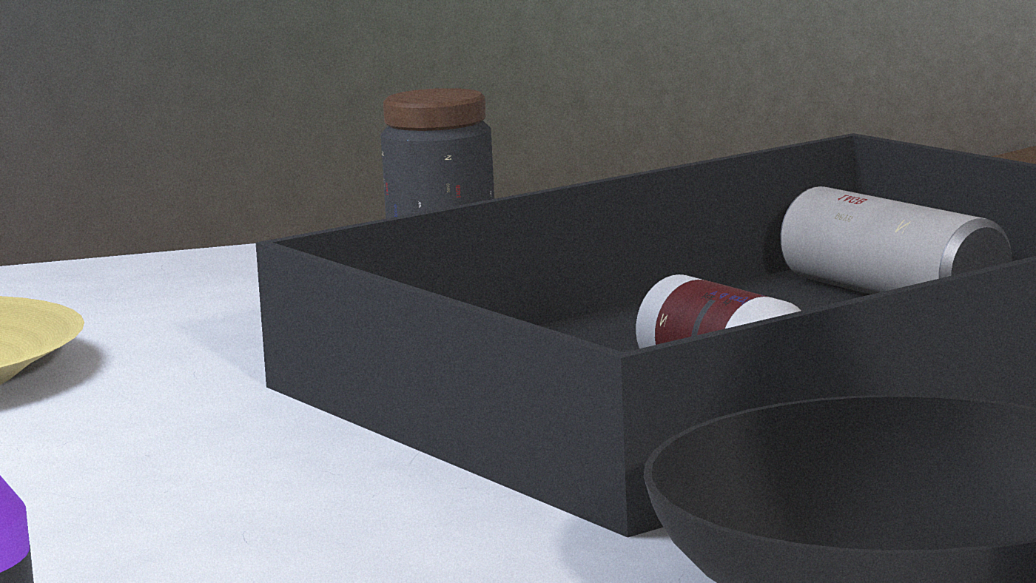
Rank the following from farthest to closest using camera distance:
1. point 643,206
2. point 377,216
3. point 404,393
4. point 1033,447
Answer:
point 377,216, point 643,206, point 404,393, point 1033,447

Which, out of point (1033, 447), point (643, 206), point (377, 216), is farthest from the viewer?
point (377, 216)

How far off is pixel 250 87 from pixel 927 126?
1842mm

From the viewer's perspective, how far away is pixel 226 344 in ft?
4.199

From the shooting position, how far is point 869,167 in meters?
1.378

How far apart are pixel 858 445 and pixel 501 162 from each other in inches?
141.10

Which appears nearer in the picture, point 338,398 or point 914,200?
point 338,398

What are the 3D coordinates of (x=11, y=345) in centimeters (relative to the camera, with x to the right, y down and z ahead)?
(-27.2, 2.9, 127.2)

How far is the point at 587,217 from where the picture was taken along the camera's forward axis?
1284 mm

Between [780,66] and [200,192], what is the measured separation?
145.4 centimetres

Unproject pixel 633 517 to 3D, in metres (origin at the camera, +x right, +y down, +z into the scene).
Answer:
(0.047, 0.091, 0.952)

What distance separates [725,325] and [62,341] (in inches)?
13.85

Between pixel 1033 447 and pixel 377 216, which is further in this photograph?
pixel 377 216

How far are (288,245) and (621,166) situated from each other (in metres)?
3.567

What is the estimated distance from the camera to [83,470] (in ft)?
3.520

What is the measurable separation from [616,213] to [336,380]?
23.2 centimetres

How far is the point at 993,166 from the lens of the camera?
129.6 cm

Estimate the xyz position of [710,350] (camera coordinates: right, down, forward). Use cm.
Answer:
(7.8, 2.4, 96.0)

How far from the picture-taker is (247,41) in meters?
4.095

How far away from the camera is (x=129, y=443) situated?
1.110 m

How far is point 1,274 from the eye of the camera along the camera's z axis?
1.472 metres

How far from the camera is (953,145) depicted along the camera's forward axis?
539.5cm

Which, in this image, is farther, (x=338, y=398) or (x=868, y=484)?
(x=338, y=398)
